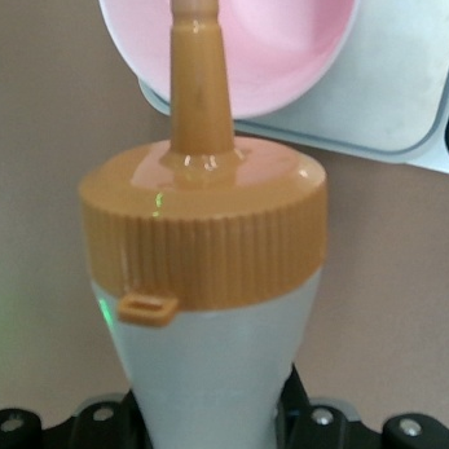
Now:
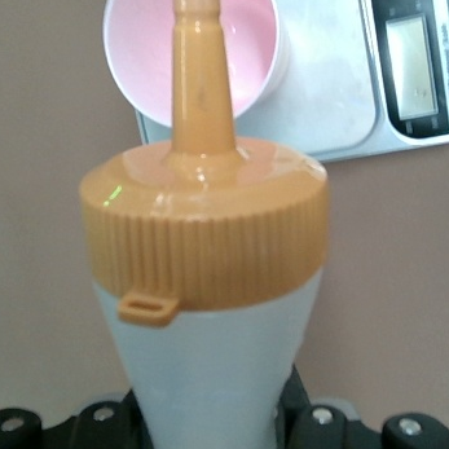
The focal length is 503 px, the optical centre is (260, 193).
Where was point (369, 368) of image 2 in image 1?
[312, 359]
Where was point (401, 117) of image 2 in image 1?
out of view
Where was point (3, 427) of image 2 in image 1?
on the gripper
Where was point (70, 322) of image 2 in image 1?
[17, 201]
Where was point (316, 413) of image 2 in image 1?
on the gripper
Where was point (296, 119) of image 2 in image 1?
[334, 94]
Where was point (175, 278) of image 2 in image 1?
moved
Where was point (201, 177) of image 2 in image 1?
moved
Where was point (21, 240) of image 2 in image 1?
out of view
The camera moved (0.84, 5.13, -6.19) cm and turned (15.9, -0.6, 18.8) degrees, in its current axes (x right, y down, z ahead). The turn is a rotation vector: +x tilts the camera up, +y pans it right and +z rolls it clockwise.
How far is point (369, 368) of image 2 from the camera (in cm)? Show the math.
Same point in image 1: (312, 359)
Lens distortion: small
Corrected for the turn = (312, 359) rotated by (-15.9, 0.6, -18.8) degrees = (408, 500)
Parallax in y = 500 - 368 = 132 px
Pixels from centre = 500 - 193 = 307 px
Depth = (focal length * move down - pixels from centre * move ahead) / parallax = (503 * 5.13 - 307 * (-6.19)) / 132 = (2580.39 - (-1900.33)) / 132 = 4480.72 / 132 = 33.9 cm
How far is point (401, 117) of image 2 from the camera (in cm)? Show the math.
Same point in image 1: out of view, so can't triangulate
Estimated depth ~ 28.8 cm
